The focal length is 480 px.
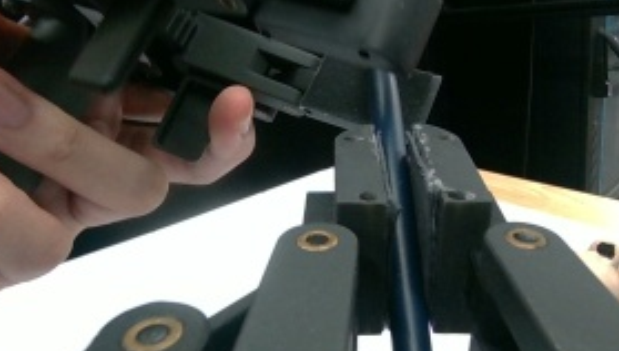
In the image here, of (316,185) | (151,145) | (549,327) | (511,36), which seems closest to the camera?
(549,327)

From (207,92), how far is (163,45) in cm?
2.1

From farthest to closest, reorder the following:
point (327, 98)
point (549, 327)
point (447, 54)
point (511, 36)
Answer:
point (447, 54)
point (511, 36)
point (327, 98)
point (549, 327)

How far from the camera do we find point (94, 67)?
0.436 feet

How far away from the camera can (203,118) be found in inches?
7.14

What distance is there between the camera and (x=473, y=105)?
1.428 meters

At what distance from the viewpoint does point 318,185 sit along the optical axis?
0.540 metres

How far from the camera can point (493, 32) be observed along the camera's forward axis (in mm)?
1318

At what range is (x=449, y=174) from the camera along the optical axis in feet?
0.284

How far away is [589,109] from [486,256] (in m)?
1.492

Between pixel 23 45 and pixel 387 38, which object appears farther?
pixel 23 45

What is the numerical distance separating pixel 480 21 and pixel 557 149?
44.7 centimetres

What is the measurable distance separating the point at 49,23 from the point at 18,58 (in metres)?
0.014

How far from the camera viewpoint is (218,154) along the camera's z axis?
180 mm

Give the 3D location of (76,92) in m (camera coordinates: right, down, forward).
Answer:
(-0.073, -0.026, 0.162)

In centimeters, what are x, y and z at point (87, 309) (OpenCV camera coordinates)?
(-16.2, 9.9, 37.3)

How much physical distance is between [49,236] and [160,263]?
0.936 feet

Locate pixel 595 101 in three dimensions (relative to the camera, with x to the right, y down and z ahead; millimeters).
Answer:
(849, -222, 1345)

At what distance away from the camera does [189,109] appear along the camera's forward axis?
18.0cm

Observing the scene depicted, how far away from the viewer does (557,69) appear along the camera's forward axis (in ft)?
4.243

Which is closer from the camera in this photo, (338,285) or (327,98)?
(338,285)

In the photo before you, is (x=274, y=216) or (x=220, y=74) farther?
(x=274, y=216)
